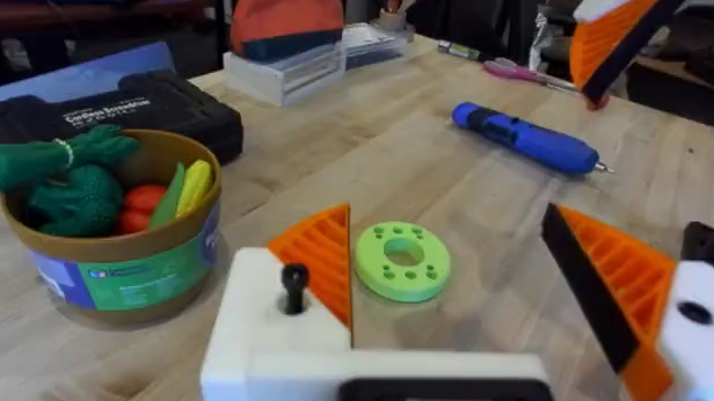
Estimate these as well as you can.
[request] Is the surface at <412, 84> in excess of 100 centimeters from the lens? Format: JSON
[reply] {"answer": false}
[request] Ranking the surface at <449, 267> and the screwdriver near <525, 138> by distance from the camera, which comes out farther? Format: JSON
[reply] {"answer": "screwdriver near <525, 138>"}
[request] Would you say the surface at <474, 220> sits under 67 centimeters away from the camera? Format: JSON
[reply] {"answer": true}
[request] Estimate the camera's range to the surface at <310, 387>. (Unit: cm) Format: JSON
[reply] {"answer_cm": 11.7}
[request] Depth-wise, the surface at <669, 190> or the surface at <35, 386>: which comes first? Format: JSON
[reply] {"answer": "surface at <35, 386>"}
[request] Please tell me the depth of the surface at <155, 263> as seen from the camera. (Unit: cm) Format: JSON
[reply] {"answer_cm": 27.4}
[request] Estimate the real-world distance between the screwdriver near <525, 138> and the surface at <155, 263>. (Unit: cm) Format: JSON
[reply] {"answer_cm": 49.2}
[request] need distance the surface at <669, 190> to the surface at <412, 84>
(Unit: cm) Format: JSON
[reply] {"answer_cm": 42.3}
